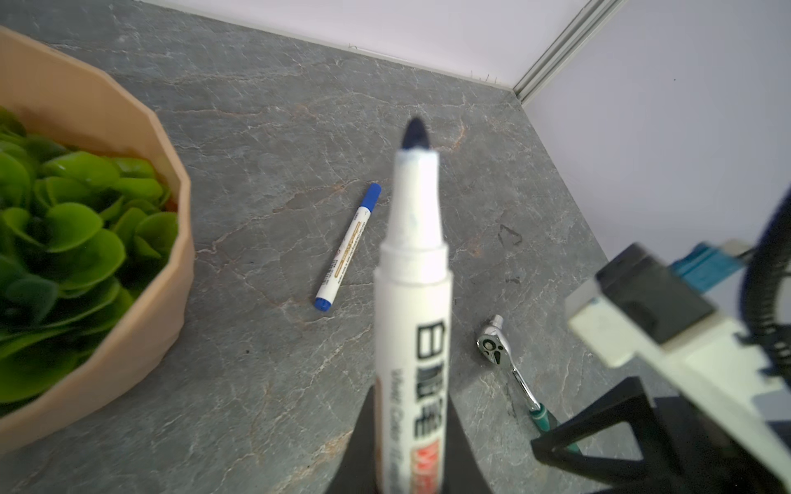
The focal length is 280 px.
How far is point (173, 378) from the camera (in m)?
0.173
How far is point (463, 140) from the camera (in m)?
0.431
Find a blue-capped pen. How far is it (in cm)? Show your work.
Location: (347, 248)
Endpoints: (319, 310), (375, 182)
Span in pixels = sqrt((375 - 319)^2 + (310 - 182)^2) = 140 px
True span: about 13.7 cm
Depth = focal length * true span / span in pixels = 280 * 13.7 / 140 = 27.4 cm
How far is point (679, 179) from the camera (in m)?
0.459
